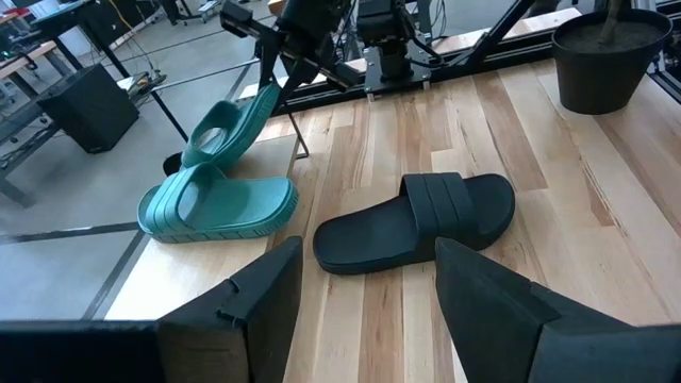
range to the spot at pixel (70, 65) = 3.49 meters
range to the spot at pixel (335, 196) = 0.52 meters
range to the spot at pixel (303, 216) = 0.51 meters
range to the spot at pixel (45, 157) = 3.54 meters
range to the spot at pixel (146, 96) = 4.01 meters
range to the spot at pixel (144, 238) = 2.11 meters
